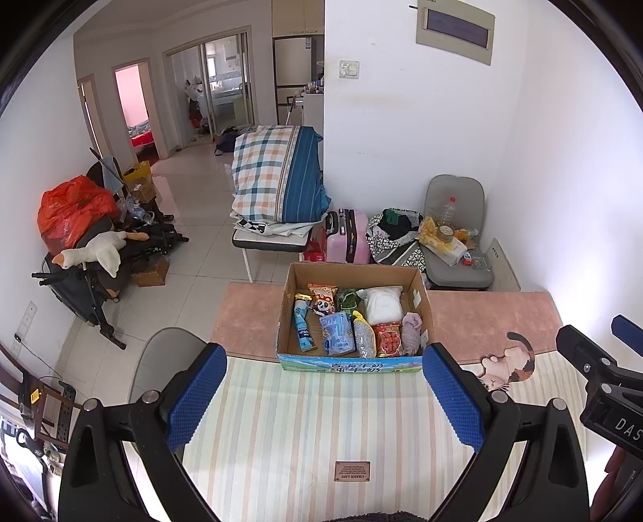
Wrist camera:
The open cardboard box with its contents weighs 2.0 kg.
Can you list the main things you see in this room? I can see an open cardboard box of packets, a striped table cover, grey chairs, a pink suitcase, a checked cushion or folded bedding, a red plastic bag and a plush toy.
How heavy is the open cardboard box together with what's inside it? 2.0 kg
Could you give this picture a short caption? A box of colourful packets waits on a striped table in a cluttered home.
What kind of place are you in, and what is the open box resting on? I am in a white-walled home with a tiled floor, and the box is resting on a table with a striped cover.
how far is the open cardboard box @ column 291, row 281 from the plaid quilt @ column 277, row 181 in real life 756 millimeters.
